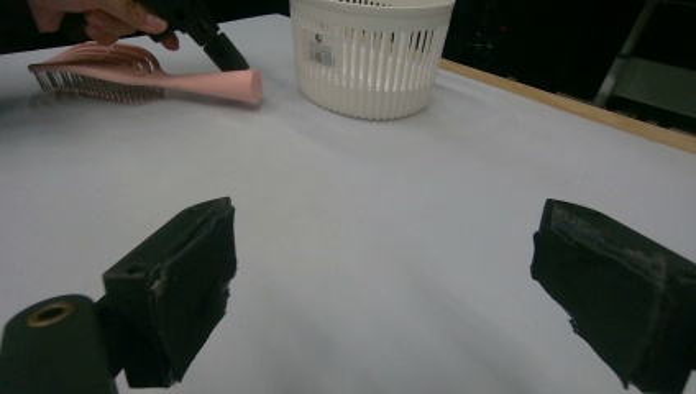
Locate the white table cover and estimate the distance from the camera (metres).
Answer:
(411, 204), 0.249 metres

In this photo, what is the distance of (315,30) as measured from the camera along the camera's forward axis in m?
0.308

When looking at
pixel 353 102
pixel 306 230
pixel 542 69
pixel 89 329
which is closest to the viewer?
pixel 89 329

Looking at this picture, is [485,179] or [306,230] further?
[485,179]

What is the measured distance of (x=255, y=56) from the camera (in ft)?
1.544

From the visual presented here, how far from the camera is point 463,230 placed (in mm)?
231

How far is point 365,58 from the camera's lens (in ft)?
0.995

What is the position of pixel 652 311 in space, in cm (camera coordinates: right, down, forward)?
(5.2, 2.0, 6.0)

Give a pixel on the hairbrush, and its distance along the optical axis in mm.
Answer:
[138, 77], 341 mm

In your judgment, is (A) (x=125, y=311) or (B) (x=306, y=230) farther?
(B) (x=306, y=230)

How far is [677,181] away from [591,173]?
67 millimetres

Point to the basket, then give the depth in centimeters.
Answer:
(370, 56), 30.2 centimeters

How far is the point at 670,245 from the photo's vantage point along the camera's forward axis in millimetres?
229

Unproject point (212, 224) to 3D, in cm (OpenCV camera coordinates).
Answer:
(-2.9, 0.6, 7.8)

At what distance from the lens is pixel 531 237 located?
229mm

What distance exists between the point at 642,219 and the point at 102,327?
0.310 metres

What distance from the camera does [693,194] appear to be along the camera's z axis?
0.893ft

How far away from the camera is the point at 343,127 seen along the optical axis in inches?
13.08

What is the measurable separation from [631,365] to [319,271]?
152 mm

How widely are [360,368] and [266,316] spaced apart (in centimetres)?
5.2
